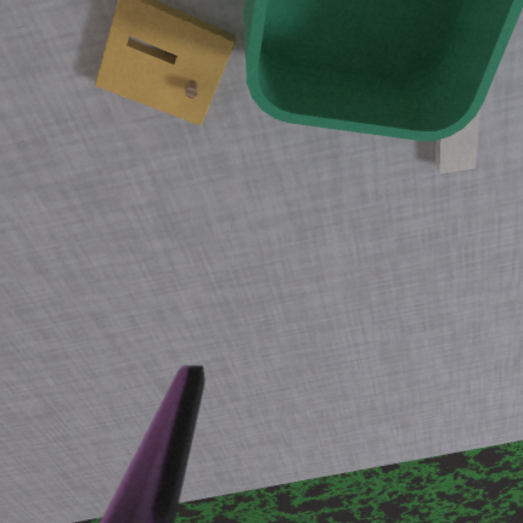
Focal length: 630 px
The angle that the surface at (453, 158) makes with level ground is 0 degrees.
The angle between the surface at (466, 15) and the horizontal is 90 degrees.
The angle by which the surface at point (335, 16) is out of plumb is 90 degrees.
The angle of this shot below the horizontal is 49 degrees.
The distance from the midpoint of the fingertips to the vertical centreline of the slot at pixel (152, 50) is 0.08 m.
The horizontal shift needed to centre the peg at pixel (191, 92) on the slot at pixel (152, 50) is 0.03 m.
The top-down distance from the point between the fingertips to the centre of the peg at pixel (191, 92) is 0.08 m.
